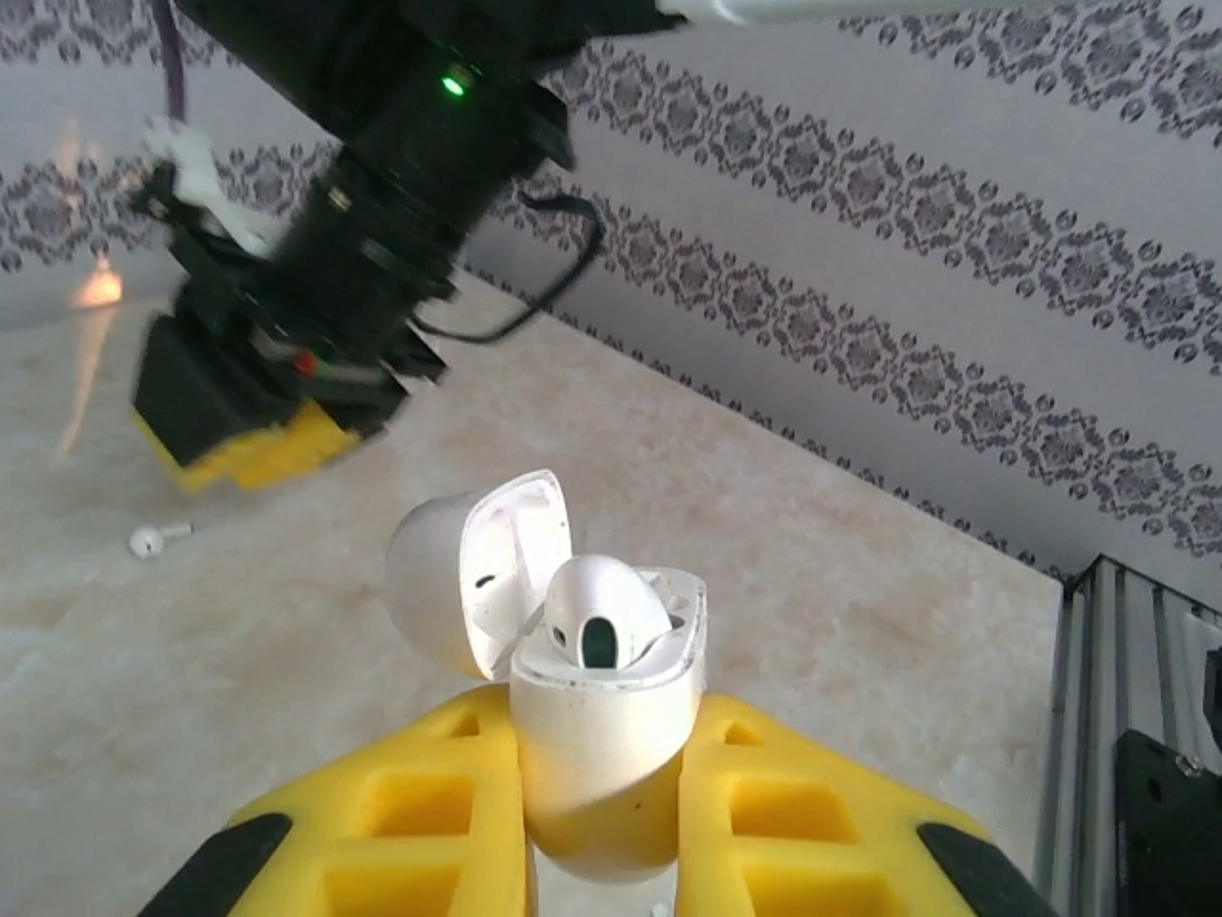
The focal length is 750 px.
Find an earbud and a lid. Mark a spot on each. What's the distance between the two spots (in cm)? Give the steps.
Earbud: at (604, 616), depth ≈ 7.8 cm
Lid: at (472, 558), depth ≈ 8.0 cm
Offset in the image plane ≈ 1.5 cm
Depth offset = 8.0 − 7.8 = 0.2 cm
Distance = √(offset in the image plane² + depth offset²) = √(1.5² + 0.2²) = 1.5 cm
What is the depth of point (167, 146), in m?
0.294
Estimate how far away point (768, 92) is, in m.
0.629
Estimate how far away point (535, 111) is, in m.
0.258
